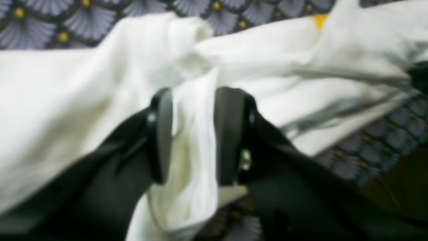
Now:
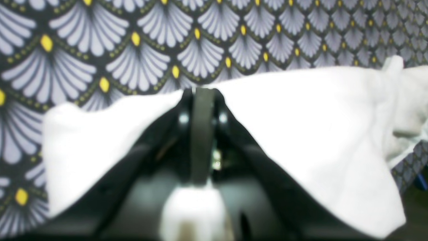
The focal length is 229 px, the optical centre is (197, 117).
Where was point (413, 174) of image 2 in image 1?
[427, 126]
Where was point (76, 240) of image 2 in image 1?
on the gripper
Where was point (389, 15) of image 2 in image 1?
out of view
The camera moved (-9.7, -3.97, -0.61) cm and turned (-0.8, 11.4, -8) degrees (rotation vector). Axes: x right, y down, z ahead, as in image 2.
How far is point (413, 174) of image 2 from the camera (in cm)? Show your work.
Same point in image 1: (427, 126)
Lens distortion: too large to triangulate
Estimated depth ≈ 32.2 cm
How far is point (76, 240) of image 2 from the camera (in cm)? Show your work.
Same point in image 1: it moves with the camera, so can't triangulate
Estimated depth ≈ 4.2 cm
